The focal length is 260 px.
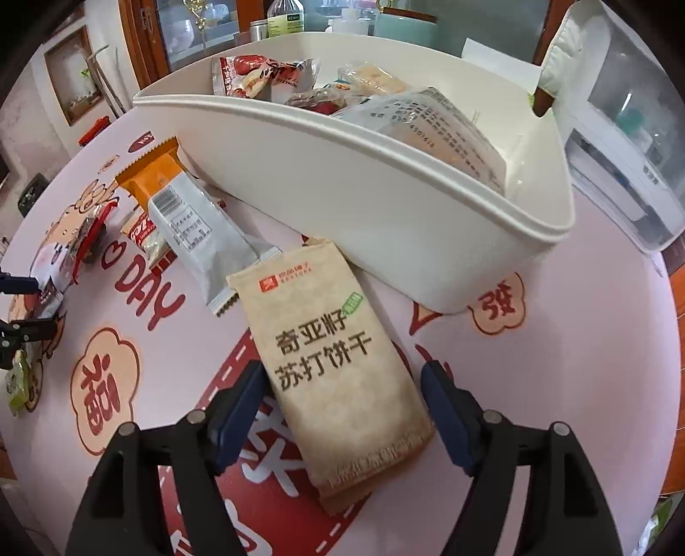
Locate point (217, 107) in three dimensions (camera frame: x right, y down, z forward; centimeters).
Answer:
(-5.8, -8.7, 8.8)

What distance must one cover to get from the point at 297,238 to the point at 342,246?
3.5 centimetres

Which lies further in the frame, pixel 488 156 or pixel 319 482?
pixel 488 156

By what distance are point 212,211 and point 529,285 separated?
0.683ft

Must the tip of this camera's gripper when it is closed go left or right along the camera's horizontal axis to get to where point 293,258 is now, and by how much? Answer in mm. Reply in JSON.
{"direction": "left", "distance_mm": 27}

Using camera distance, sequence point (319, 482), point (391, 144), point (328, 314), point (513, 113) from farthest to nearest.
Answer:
point (513, 113) → point (328, 314) → point (319, 482) → point (391, 144)

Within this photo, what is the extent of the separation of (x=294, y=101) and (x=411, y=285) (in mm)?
169

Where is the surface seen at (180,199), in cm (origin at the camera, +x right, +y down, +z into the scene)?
(-9.7, -5.6, 12.7)

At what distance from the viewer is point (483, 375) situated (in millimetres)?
123

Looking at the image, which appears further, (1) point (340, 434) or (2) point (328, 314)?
(2) point (328, 314)

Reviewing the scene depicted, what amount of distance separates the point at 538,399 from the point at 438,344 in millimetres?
78

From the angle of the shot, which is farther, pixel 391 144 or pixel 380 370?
pixel 380 370

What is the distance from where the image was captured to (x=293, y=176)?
10.8 cm

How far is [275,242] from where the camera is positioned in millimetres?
154

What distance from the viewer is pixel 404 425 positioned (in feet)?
0.33

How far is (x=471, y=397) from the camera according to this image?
83 millimetres

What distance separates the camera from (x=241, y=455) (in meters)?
0.10

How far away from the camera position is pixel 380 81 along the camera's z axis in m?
0.23

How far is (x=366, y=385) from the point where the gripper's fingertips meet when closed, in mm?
25

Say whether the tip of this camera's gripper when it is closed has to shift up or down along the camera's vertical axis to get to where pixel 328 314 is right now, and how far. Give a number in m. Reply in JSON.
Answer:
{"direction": "up", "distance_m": 0.027}

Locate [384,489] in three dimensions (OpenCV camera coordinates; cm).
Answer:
(1.9, 9.2, 9.7)

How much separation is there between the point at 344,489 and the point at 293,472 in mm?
27

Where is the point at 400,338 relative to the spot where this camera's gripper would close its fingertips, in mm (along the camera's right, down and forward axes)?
(28, -14, 2)

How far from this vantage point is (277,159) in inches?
4.03

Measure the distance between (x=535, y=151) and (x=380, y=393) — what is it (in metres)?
0.20

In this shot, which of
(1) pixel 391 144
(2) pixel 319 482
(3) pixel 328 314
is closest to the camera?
(1) pixel 391 144

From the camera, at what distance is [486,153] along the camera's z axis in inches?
4.78
